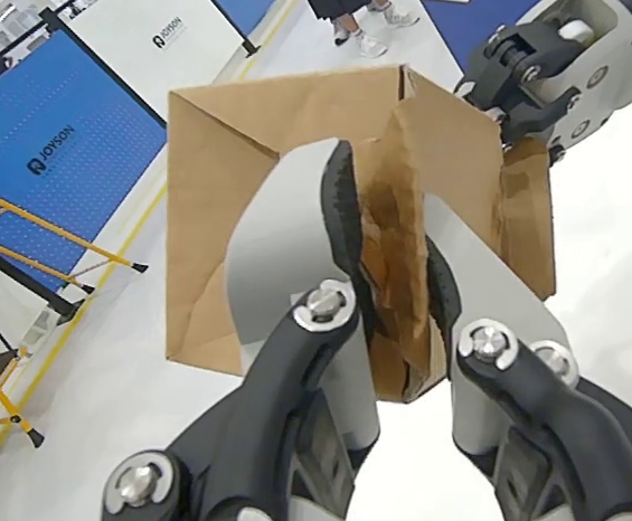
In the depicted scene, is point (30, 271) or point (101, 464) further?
point (30, 271)

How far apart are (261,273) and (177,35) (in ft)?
14.416

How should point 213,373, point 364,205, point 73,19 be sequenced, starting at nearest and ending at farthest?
1. point 364,205
2. point 213,373
3. point 73,19

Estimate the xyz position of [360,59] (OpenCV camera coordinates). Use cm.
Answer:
(24.3, -114.6, 299.9)

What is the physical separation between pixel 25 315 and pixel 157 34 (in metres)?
2.100

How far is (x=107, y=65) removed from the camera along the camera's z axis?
360.7cm

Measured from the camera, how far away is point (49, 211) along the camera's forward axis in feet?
10.430

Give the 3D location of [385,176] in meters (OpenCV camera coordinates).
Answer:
(0.016, -0.020, 0.126)

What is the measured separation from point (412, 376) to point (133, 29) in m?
4.186

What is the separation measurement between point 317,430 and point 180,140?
0.101m

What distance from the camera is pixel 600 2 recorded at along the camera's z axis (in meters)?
0.188

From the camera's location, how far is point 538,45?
185mm

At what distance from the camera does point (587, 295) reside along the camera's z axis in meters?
0.403

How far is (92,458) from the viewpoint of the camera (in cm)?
206.6

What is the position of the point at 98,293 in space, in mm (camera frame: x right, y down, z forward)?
(-1107, 161, 3078)

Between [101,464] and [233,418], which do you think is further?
[101,464]

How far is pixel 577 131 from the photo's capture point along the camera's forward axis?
21.5cm

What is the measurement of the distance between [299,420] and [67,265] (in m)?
3.354

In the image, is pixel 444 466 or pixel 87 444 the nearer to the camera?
pixel 444 466

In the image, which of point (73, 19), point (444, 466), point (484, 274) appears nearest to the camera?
point (484, 274)

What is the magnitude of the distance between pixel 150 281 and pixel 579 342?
8.477 ft

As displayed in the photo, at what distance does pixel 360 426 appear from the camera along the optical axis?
0.101m

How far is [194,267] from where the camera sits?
0.531 ft
